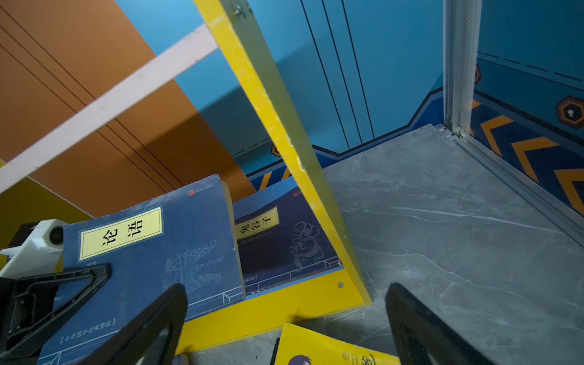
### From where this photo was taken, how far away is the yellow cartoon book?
Around 12.2 in

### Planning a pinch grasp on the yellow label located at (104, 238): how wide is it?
Around 1.1 in

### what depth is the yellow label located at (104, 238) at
Around 9.1 in

